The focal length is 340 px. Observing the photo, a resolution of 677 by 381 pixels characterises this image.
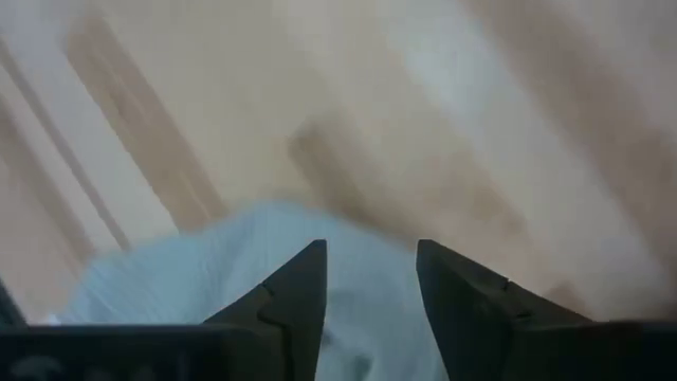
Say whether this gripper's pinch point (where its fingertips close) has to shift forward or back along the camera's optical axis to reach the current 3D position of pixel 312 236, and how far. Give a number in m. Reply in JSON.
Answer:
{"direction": "forward", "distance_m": 0.096}

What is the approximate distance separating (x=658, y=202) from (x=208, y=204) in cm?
26.0

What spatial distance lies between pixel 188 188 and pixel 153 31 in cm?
10.9

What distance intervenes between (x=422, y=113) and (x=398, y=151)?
0.086 feet

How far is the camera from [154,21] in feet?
0.751

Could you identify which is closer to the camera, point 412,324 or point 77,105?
point 412,324

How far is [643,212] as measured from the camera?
0.183 metres

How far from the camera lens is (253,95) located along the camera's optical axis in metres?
0.219

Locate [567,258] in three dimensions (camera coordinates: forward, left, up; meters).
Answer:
(0.190, -0.127, -0.037)

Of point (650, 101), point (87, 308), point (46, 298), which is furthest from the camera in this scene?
point (46, 298)

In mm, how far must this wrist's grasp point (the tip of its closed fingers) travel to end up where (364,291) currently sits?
89

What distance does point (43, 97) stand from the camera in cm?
24.5

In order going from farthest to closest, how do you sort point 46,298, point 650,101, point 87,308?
point 46,298
point 87,308
point 650,101

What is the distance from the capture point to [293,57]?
21.4 centimetres

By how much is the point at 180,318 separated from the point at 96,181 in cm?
11.5

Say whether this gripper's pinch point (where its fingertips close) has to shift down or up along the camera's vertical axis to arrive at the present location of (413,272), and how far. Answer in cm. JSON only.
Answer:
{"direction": "down", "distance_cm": 2.6}

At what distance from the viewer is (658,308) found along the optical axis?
7.22 inches

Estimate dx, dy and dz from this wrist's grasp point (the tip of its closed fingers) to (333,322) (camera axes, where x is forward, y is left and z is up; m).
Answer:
(0.080, 0.014, -0.053)

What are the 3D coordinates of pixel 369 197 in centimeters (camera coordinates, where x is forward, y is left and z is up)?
(20.8, -1.8, -0.3)

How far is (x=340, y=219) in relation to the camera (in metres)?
0.211

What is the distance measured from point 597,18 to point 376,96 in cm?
12.5

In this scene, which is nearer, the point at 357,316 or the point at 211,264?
the point at 357,316

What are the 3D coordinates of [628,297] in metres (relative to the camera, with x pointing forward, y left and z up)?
(0.186, -0.158, -0.057)

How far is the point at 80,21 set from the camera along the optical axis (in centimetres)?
23.8

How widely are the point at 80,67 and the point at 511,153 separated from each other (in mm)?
291

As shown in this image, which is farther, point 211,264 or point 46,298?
point 46,298

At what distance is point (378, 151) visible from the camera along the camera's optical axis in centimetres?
20.6
